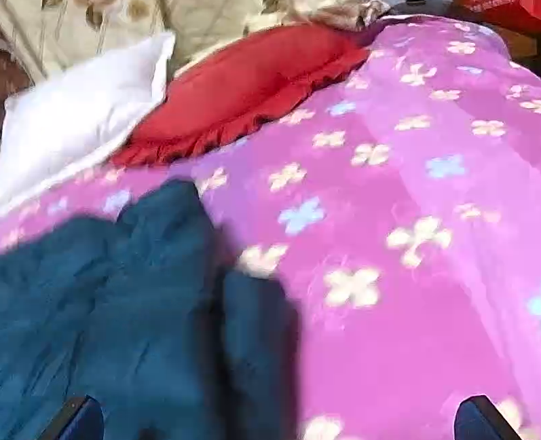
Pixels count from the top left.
Query: What depth does the camera see the spot at pixel (x=199, y=371) at?
1. 29.7 centimeters
2. 4.3 centimeters
3. 8.2 centimeters
4. 15.6 centimeters
Result: 4
Query: What depth does the camera see the spot at pixel (x=269, y=104) at?
1. 172.0 centimeters
2. 56.0 centimeters
3. 118.3 centimeters
4. 81.4 centimeters
Result: 2
Query: What depth does the camera see the spot at pixel (x=438, y=395) at?
1. 10.0 centimeters
2. 5.5 centimeters
3. 18.1 centimeters
4. 32.8 centimeters
Result: 3
Query: What depth does the camera see the spot at pixel (x=325, y=166) at?
1. 12.1 centimeters
2. 39.9 centimeters
3. 18.0 centimeters
4. 26.8 centimeters
Result: 2
Query: What depth does the camera see the spot at pixel (x=181, y=394) at?
1. 7.4 centimeters
2. 14.7 centimeters
Result: 2
